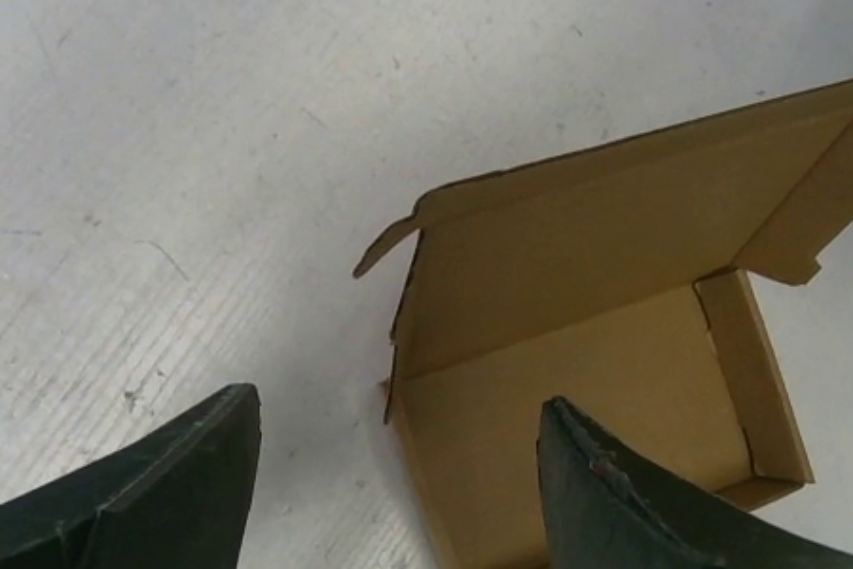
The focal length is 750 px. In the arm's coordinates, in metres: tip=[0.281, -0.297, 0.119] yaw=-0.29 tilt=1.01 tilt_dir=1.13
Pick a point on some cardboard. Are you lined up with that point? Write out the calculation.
Cardboard: pixel (582, 277)
Spot straight below the gripper: (339, 406)
Error right in the image ≈ 0.068 m
Error up in the image ≈ 0.040 m
Image right, in the arm's axes = (cos(yaw), sin(yaw)) = (cos(-0.29), sin(-0.29)) = (0.958, -0.286)
Image up, in the arm's axes = (-sin(yaw), cos(yaw)) = (0.286, 0.958)
Move = error right * image right + error up * image up = 0.068 * (0.958, -0.286) + 0.040 * (0.286, 0.958) = (0.077, 0.019) m
New position = tip + move = (0.281, -0.297) + (0.077, 0.019) = (0.358, -0.278) m
Length of the move = sqrt(0.077^2 + 0.019^2) = 0.079 m
Lined up (within 0.02 m)? 0.079 >= 0.02, so no
